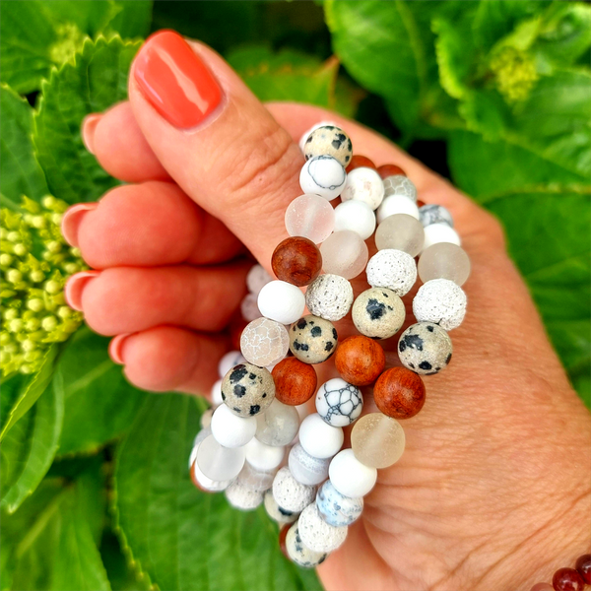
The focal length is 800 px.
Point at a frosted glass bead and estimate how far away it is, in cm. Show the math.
Pixel: (377, 440)
Opposite edges: (359, 420), (397, 461)
Span in the image = √((397 − 359)² + (461 − 420)²) = 56 px
Actual span ≈ 1.0 cm
Distance from the camera = focal length × actual span / span in the image = 800 × 1.0 / 56 = 14.3 cm
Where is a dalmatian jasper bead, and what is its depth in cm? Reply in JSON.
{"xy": [247, 389], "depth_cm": 14.2}
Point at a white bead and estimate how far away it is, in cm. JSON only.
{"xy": [282, 301], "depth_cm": 14.4}
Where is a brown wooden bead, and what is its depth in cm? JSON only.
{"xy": [360, 361], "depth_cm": 14.4}
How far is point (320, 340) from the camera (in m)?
0.14
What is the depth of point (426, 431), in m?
0.16
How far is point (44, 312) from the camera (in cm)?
17.5
